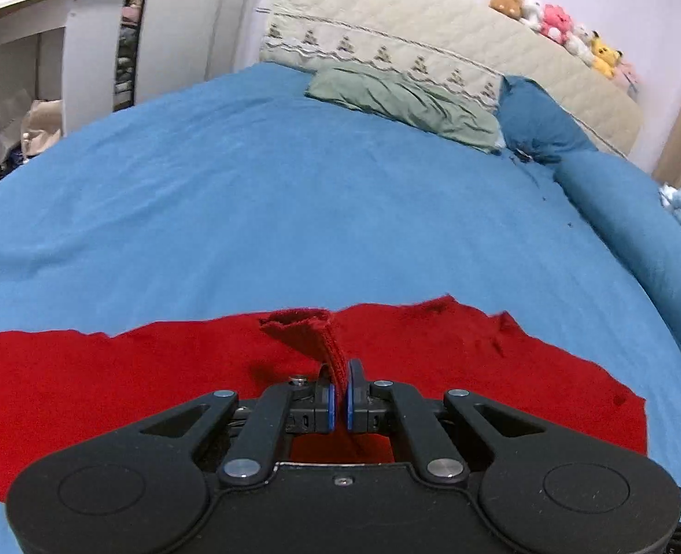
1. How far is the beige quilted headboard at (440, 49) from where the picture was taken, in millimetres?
About 1101 mm.
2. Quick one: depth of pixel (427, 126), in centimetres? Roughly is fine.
About 93 cm.
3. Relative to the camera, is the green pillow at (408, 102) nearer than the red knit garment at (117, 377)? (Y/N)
N.
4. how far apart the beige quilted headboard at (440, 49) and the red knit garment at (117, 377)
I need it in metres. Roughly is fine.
About 1.44 m.
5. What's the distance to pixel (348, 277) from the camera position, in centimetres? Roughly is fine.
About 33 cm.
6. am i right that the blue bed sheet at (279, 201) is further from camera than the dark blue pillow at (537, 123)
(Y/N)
N.
